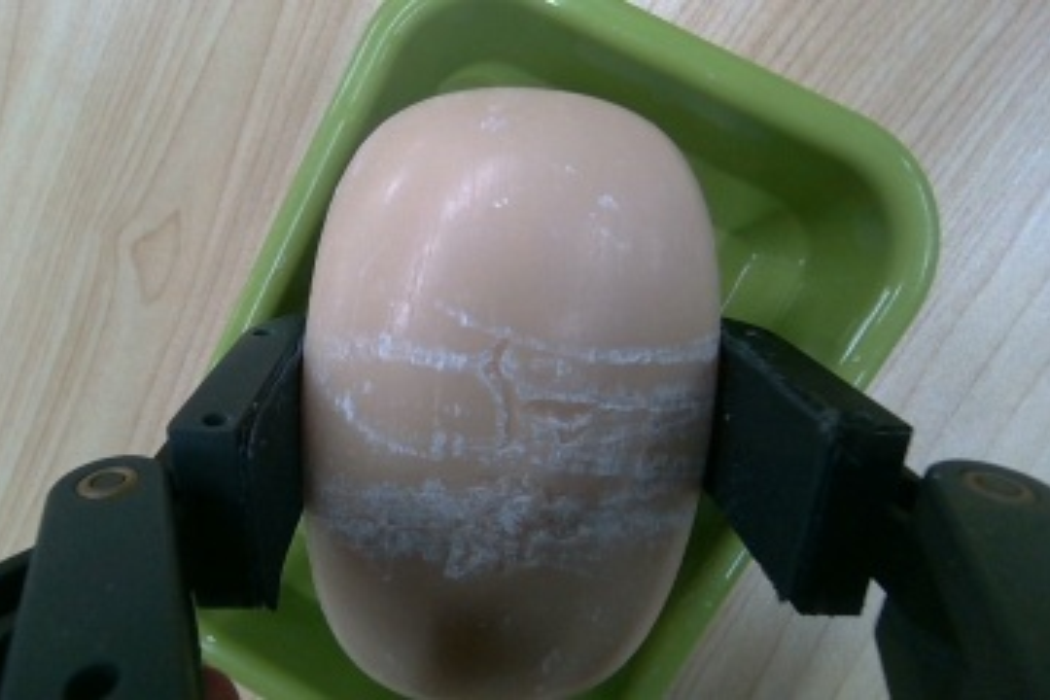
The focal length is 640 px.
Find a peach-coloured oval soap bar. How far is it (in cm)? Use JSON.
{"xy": [511, 339], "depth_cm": 6.4}
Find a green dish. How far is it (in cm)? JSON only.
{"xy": [818, 191], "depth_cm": 9.9}
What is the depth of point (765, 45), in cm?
11.9
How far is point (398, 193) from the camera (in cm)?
6.9
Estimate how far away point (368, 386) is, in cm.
6.8
